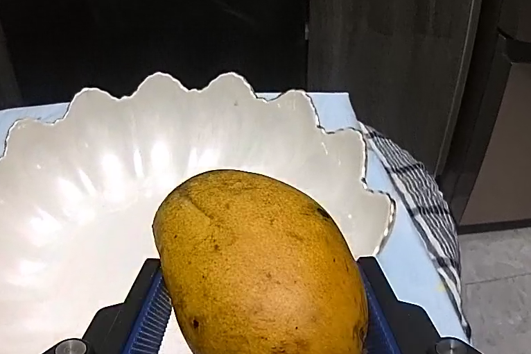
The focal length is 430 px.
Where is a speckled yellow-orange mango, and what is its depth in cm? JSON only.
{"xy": [262, 277], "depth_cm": 9.0}
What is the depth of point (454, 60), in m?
0.773
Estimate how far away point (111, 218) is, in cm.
30.6
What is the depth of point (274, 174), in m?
0.315
